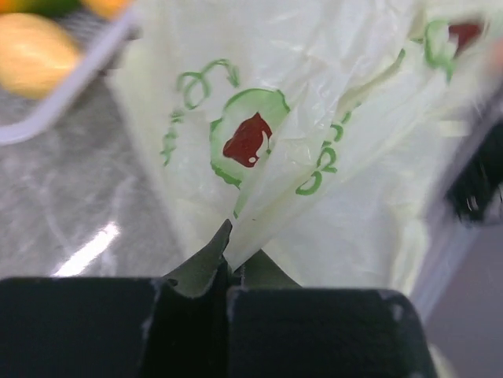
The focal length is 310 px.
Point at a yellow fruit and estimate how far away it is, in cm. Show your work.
Position in the image: (39, 54)
Edge pixels: (40, 16), (40, 98)
Span in pixels = 98 - 16 = 82 px
True span ≈ 7.1 cm
Depth = focal length × true span / span in pixels = 310 × 7.1 / 82 = 26.8 cm
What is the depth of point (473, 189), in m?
0.48
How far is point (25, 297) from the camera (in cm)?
3.3
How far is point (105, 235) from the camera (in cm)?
32.4
